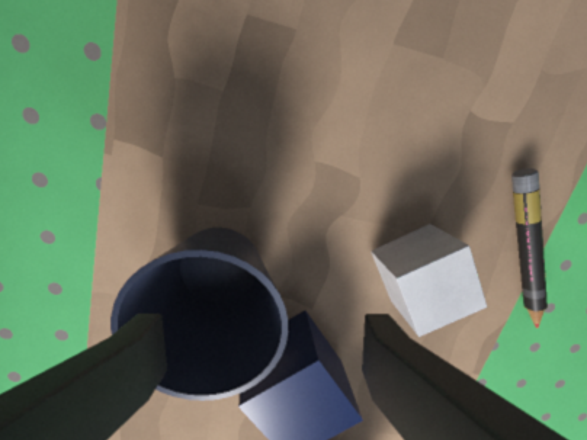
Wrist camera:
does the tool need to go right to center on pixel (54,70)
No.
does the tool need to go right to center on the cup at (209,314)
No.
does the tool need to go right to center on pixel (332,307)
Yes.
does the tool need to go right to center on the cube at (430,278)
Yes.
